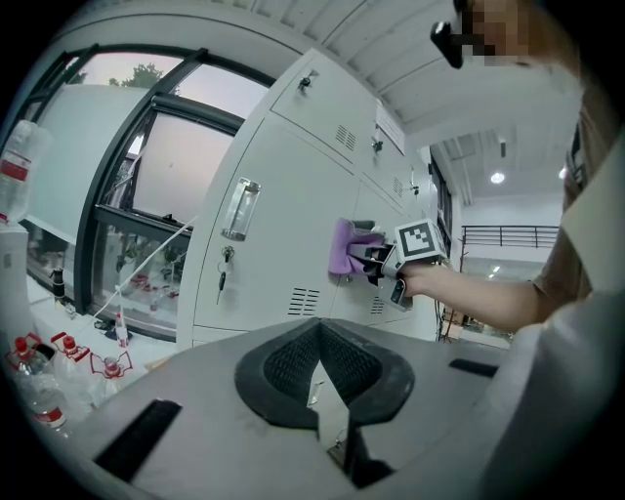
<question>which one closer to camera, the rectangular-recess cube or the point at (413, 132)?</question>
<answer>not in this picture</answer>
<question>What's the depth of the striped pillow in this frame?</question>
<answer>no striped pillow in view</answer>
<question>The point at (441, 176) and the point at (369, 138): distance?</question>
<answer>202.3 in</answer>
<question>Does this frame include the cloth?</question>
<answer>yes</answer>
